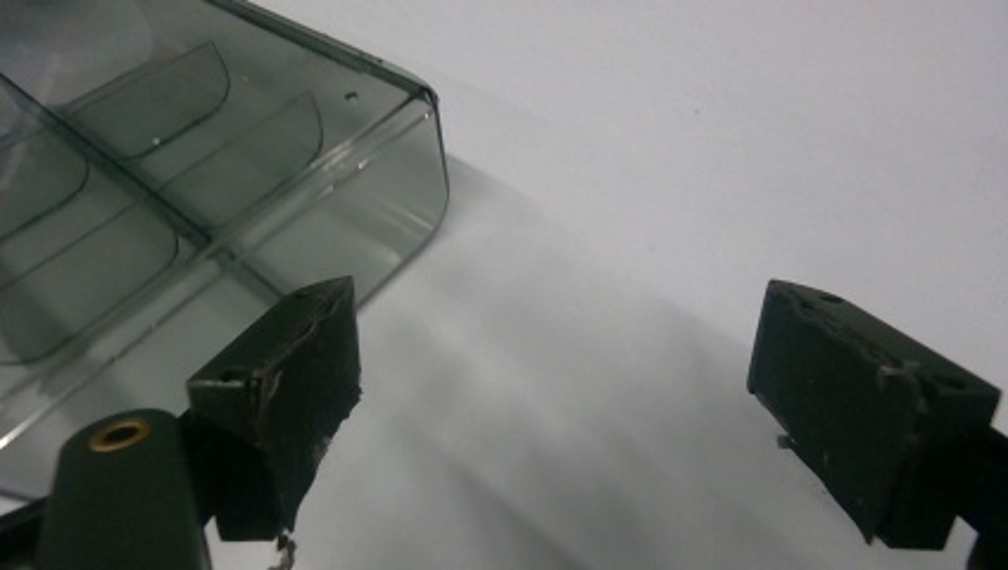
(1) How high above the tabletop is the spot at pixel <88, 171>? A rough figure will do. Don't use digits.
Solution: Zero centimetres
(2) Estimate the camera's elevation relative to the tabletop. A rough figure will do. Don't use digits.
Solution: Thirteen centimetres
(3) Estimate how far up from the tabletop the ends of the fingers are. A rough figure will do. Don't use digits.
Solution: Three centimetres
